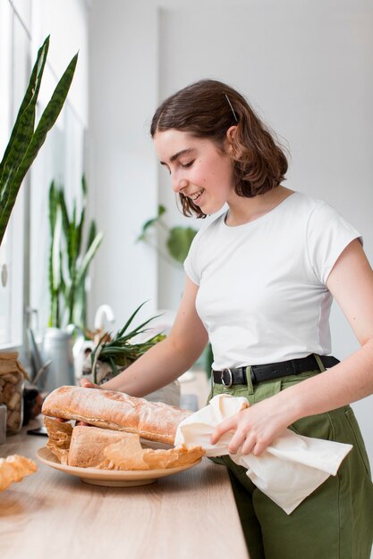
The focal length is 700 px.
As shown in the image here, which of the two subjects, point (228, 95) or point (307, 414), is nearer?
point (307, 414)

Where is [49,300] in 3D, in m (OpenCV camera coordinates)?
(-0.71, 0.11, 3.63)

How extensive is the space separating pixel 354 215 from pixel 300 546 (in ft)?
12.3

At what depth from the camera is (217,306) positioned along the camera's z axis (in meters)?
1.40

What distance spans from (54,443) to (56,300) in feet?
6.87

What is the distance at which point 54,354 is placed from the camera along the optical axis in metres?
2.58

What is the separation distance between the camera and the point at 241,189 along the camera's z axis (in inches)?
56.7

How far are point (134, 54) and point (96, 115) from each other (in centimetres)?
47

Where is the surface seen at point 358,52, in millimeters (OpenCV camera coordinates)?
(1179, -1563, 4812)

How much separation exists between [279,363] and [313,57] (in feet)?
12.8

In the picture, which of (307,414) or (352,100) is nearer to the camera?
(307,414)

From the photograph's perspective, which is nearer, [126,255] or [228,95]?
[228,95]

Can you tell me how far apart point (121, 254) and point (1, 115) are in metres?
2.22

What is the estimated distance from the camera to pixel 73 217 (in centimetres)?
350

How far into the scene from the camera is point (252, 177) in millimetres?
1411

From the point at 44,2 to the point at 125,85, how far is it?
1.61m

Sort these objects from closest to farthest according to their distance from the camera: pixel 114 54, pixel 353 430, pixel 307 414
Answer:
pixel 307 414, pixel 353 430, pixel 114 54

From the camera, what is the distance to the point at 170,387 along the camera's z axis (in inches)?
76.0

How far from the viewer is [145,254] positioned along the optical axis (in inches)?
181

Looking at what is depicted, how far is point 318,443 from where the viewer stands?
1.11 m

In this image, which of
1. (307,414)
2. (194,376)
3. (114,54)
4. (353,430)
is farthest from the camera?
(114,54)

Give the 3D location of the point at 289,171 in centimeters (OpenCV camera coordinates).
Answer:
(70, -74, 479)

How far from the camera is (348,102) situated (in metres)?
4.79
